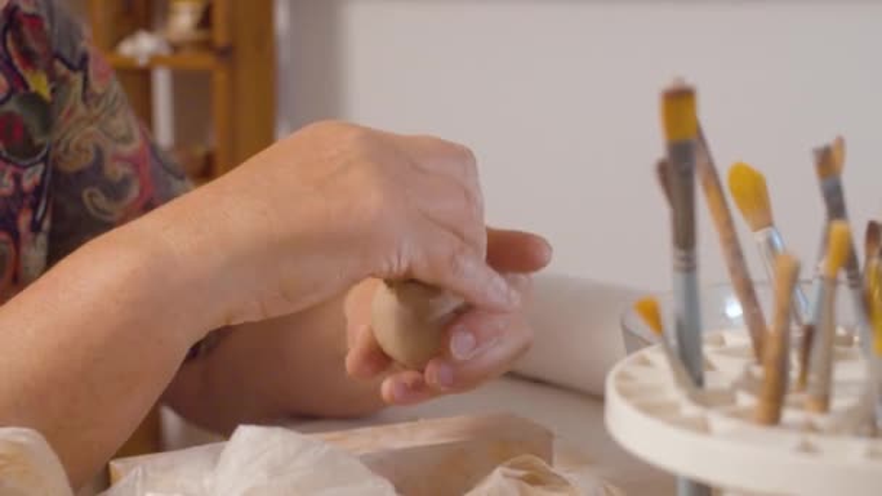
Question: How much does the clear glass cup measure along its longest side? Answer in metres. Round it.
Answer: around 0.11 m

